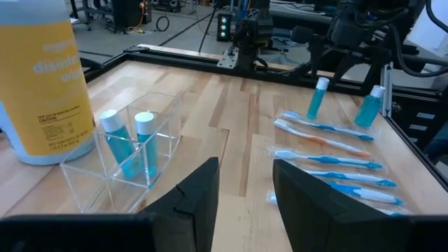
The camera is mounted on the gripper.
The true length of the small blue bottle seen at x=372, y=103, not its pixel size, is 92 mm.
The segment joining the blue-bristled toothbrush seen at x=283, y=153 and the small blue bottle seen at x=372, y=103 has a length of 251 mm.
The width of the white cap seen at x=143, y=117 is 22 mm.
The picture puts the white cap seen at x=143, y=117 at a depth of 286 mm.
